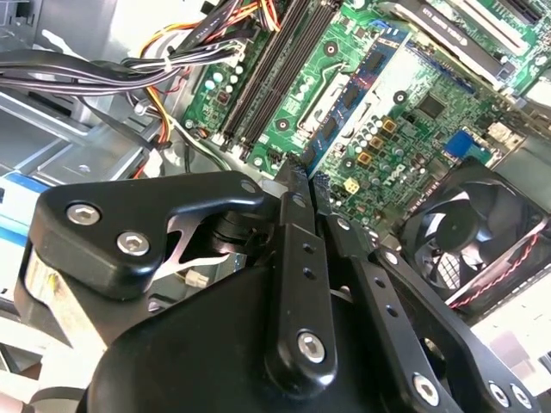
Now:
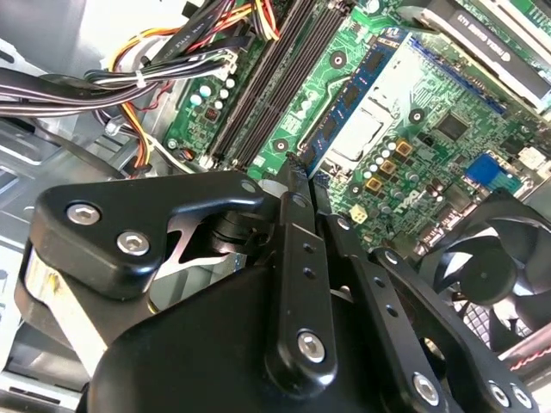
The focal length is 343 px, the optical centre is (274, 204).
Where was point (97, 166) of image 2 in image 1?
[131, 137]
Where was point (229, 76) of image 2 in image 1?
[238, 63]
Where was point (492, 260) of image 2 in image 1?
[462, 215]
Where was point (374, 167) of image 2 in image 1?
[364, 142]
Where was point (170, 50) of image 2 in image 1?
[191, 40]
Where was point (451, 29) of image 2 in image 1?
[418, 20]
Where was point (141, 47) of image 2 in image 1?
[164, 40]
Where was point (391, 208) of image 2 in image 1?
[380, 180]
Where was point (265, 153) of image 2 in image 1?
[269, 132]
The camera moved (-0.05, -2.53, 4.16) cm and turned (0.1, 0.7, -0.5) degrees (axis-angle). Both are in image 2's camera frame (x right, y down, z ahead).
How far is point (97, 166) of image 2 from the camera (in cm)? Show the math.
Same point in image 1: (131, 137)
Lens distortion: small
With the camera's turn undone = (131, 137) rotated by (-0.1, -0.7, 0.5) degrees = (127, 136)
Parallax in x = 127 - 97 = 30 px
Pixels from centre = 127 - 274 = -147 px
Depth = (focal length * move right - pixels from centre * move ahead) / parallax = (343 * (-0.05) - (-147) * 4.16) / 30 = (-17.15 - (-611.52)) / 30 = 594.37 / 30 = 19.8 cm
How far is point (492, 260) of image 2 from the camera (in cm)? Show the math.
Same point in image 1: (462, 215)
Lens distortion: small
With the camera's turn undone = (462, 215) rotated by (-0.1, -0.7, 0.5) degrees = (456, 217)
Parallax in y = 217 - 260 = -43 px
Pixels from centre = 217 - 204 = 13 px
Depth = (focal length * move down - pixels from centre * move ahead) / parallax = (343 * (-2.53) - 13 * 4.16) / (-43) = (-867.79 - 54.08) / (-43) = -921.87 / (-43) = 21.4 cm
